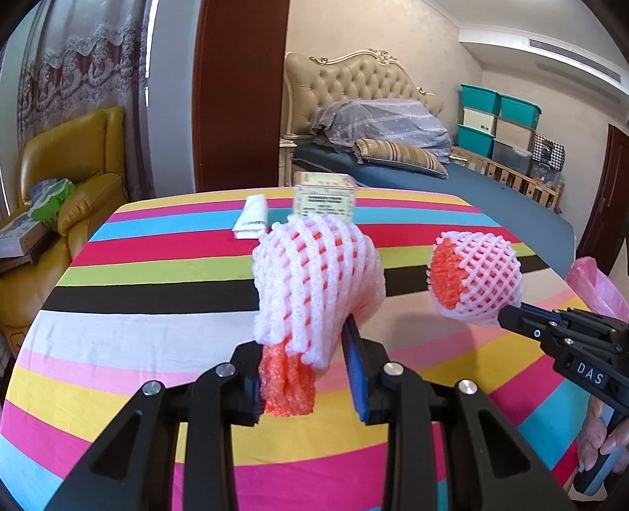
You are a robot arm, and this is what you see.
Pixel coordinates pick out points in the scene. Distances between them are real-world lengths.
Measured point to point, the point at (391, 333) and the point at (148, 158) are 164.6 centimetres apart.
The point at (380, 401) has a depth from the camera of 6.5 centimetres.
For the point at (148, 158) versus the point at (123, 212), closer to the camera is the point at (123, 212).
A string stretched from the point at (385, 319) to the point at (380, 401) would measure 15.1 centimetres.
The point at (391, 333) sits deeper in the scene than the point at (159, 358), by 4.5 centimetres.
